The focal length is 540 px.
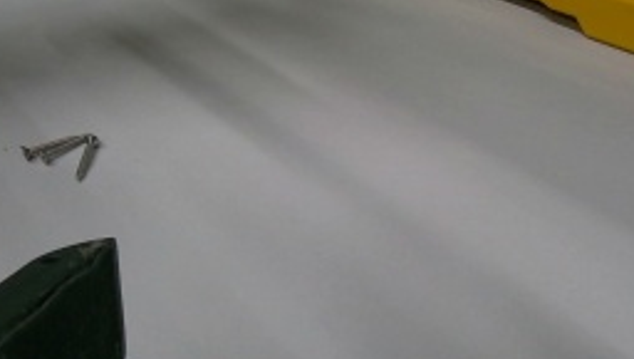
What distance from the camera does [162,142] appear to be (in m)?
0.245

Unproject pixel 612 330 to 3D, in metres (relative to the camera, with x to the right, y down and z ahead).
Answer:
(0.089, 0.045, 0.157)

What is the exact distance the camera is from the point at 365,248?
189 mm

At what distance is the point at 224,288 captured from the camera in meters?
0.182

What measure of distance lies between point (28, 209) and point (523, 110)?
0.215 m

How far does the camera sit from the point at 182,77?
0.284 meters

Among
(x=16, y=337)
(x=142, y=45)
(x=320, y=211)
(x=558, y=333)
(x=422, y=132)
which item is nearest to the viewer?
(x=16, y=337)

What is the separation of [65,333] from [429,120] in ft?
0.640

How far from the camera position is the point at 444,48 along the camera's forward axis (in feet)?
0.930

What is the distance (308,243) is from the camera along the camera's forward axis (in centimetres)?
19.3

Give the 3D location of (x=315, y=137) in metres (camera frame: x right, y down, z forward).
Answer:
(0.000, -0.018, 0.239)

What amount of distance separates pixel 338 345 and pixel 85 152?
0.493 ft

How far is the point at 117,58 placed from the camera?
0.306 metres

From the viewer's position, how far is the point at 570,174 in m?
0.207

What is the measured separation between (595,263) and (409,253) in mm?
61

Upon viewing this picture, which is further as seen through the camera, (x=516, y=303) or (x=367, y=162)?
(x=367, y=162)

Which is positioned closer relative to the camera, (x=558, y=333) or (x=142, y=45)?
(x=558, y=333)

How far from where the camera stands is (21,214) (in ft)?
0.718

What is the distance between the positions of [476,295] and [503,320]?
1.2cm

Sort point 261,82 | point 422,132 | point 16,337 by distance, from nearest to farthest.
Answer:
point 16,337 → point 422,132 → point 261,82

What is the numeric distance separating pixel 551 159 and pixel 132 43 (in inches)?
9.26

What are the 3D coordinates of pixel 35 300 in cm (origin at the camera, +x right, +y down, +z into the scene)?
(-3.5, 1.5, 6.6)

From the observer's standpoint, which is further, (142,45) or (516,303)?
(142,45)
